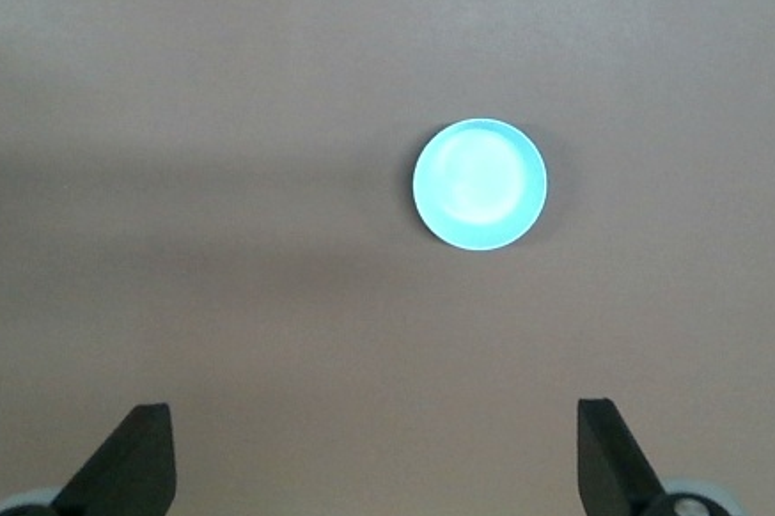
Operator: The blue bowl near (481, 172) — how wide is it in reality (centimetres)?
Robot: 12 cm wide.
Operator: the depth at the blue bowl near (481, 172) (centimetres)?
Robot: Depth: 64 cm.
